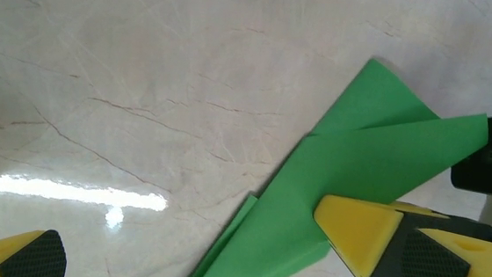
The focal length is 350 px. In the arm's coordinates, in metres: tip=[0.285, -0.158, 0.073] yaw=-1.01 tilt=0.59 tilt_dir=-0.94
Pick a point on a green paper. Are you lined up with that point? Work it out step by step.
Green paper: pixel (379, 142)
Where the gripper would land: (149, 158)
Offset right in the image: about 0.125 m
Offset up in the image: about -0.021 m (measured in the arm's xy plane; from this camera angle, the point appears above the landing spot)
Image right, in the arm's axes = (cos(yaw), sin(yaw)) = (cos(-1.01), sin(-1.01)) = (0.532, -0.847)
Image up, in the arm's axes = (-sin(yaw), cos(yaw)) = (0.847, 0.532)
Move = offset right * image right + offset up * image up = 0.125 * (0.532, -0.847) + (-0.021) * (0.847, 0.532) = (0.049, -0.117) m
Goal = tip + move = (0.285, -0.158) + (0.049, -0.117) = (0.334, -0.275) m
Distance to move = sqrt(0.049^2 + (-0.117)^2) = 0.127 m
Lined up (within 0.02 m)? 0.127 >= 0.02, so no
